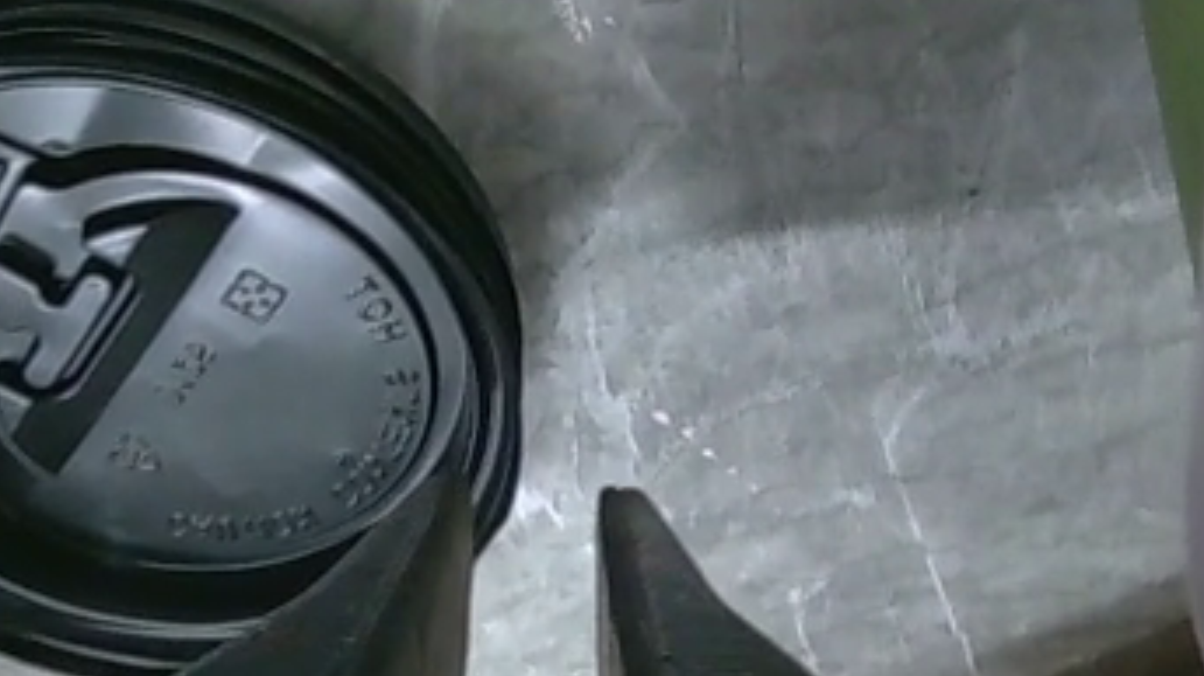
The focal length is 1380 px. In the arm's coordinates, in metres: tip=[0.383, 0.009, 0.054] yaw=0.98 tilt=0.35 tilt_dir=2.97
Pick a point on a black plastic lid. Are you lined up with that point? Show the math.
Black plastic lid: at (106, 306)
Where the gripper would land: (593, 312)
Offset right in the image: about -0.052 m
Offset up in the image: about 0.013 m
Image right, in the arm's axes = (cos(yaw), sin(yaw)) = (cos(0.98), sin(0.98)) = (0.557, 0.830)
Image up, in the arm's axes = (-sin(yaw), cos(yaw)) = (-0.830, 0.557)
Move = offset right * image right + offset up * image up = -0.052 * (0.557, 0.830) + 0.013 * (-0.830, 0.557) = (-0.040, -0.036) m
Goal = tip + move = (0.383, 0.009) + (-0.040, -0.036) = (0.343, -0.027) m
Length of the move = sqrt((-0.040)^2 + (-0.036)^2) = 0.054 m
Lined up (within 0.02 m)? 0.054 >= 0.02, so no
